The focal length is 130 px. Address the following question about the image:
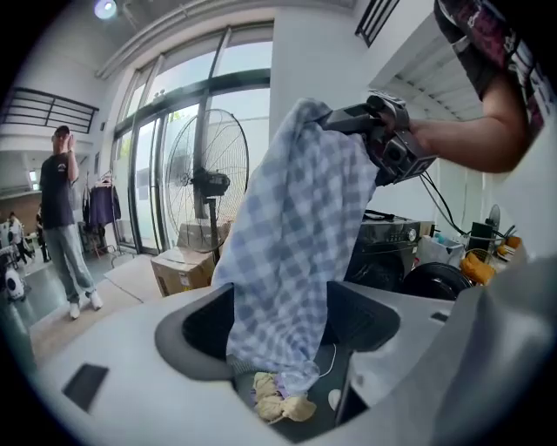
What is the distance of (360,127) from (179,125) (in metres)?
2.420

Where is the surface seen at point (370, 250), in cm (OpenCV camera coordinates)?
(41.1, 13.6, 52.6)

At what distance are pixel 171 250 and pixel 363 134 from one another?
1.502m

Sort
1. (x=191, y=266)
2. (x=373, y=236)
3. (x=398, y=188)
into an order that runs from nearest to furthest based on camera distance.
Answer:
(x=373, y=236), (x=191, y=266), (x=398, y=188)

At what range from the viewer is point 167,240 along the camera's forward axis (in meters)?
1.662

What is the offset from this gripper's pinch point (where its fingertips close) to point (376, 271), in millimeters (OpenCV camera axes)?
(468, 198, 434)

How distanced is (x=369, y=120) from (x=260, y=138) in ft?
5.247

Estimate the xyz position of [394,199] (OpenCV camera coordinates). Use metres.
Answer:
(1.298, -0.246, 1.208)

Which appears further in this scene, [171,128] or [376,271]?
[171,128]

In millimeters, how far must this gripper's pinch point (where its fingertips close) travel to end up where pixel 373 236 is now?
578

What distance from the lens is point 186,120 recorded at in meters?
1.396

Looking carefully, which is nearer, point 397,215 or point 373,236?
point 373,236

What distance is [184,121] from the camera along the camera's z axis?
1.400 m

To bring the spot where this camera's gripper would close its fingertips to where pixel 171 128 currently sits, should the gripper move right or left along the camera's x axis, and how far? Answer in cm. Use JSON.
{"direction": "left", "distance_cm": 167.6}

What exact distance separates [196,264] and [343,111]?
3.652 ft

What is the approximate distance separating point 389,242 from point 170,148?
8.598ft

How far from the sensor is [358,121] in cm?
12.8

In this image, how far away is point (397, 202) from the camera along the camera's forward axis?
121.3 centimetres

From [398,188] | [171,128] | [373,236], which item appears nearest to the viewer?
[373,236]

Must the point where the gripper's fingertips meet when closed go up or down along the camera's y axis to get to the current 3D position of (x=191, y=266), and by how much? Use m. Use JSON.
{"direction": "down", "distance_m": 0.282}

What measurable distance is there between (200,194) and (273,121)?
1.019 m

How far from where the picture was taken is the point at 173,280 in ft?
2.628

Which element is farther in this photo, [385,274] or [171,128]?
[171,128]

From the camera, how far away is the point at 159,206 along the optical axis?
1566mm

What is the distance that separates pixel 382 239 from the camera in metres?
0.514

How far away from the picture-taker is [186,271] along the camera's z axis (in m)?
0.765

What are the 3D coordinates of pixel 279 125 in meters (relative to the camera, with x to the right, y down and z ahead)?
(-0.003, -0.931, 1.117)
